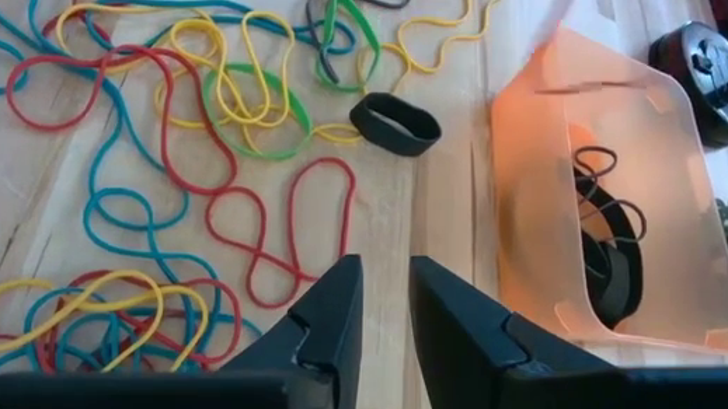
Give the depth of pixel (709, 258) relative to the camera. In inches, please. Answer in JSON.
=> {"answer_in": 11.2}
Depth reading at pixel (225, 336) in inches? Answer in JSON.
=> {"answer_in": 8.0}
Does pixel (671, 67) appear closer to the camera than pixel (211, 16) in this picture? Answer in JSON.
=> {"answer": false}
